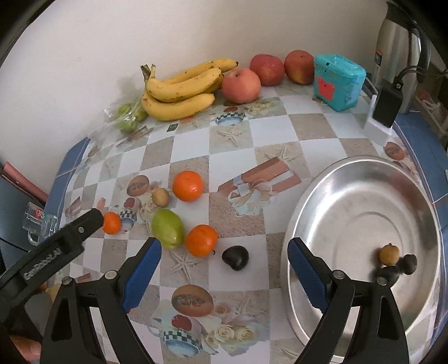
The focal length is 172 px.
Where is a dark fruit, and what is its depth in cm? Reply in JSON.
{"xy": [235, 258], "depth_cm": 16.1}
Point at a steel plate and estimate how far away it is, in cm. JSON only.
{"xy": [308, 196], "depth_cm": 15.5}
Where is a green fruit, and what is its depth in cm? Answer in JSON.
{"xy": [167, 228], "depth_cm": 18.0}
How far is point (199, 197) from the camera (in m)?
0.225
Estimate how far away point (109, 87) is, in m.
0.350
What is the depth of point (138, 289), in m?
0.071
